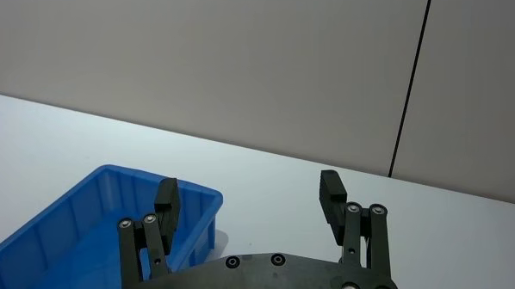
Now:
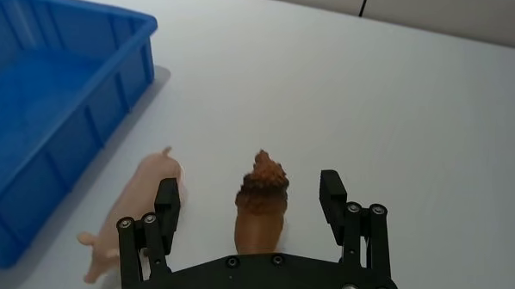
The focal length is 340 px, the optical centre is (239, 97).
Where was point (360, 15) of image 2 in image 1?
[389, 175]
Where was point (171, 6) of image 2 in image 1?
[223, 168]
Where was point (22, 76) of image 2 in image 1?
[103, 240]
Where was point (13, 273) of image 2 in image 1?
out of view
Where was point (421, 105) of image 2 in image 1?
[464, 274]
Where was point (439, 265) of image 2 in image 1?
out of view
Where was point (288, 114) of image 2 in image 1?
hidden
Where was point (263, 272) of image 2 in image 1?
on the gripper
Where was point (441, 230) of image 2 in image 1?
out of view
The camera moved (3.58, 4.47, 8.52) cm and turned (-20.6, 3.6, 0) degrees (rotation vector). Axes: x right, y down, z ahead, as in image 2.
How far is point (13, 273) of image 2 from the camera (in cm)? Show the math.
Match in image 1: out of view, so can't triangulate
Estimated depth ≈ 22.5 cm
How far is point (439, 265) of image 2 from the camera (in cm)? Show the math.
Match in image 1: out of view, so can't triangulate
Estimated depth ≈ 24.6 cm
